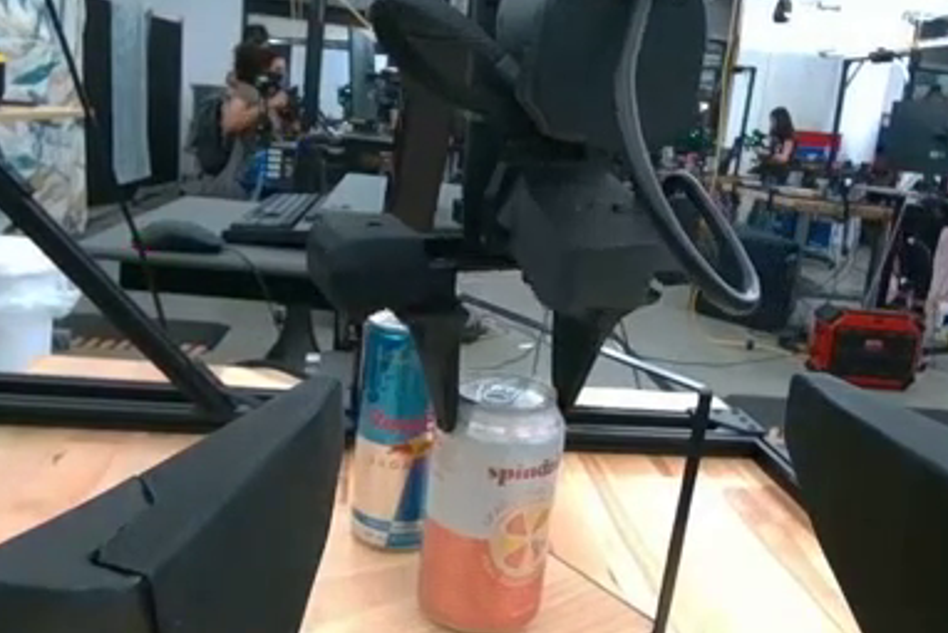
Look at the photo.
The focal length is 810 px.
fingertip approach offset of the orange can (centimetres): 22.8
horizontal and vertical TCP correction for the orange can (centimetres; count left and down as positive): +1.0, +15.8
